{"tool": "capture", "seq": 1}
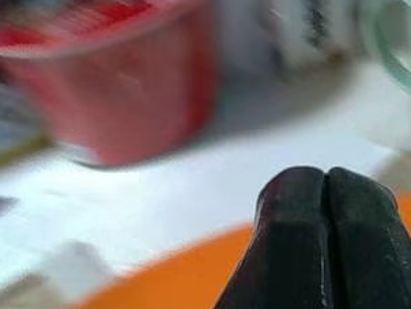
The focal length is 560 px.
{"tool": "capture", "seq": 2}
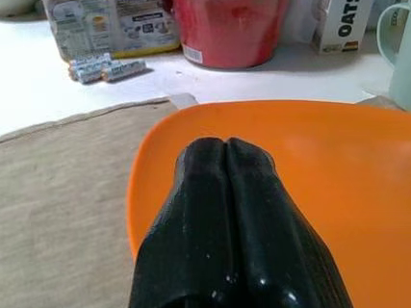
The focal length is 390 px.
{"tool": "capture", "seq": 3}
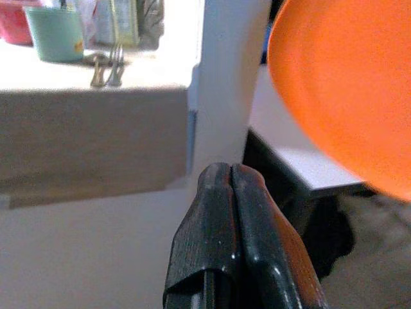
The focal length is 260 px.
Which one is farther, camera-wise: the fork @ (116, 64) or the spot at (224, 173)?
The fork @ (116, 64)

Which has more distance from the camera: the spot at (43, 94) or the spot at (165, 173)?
The spot at (165, 173)

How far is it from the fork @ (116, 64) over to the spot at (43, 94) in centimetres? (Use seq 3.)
15.6 centimeters

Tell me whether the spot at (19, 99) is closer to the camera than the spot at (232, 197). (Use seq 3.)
No

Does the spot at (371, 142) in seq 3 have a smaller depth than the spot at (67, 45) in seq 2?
Yes

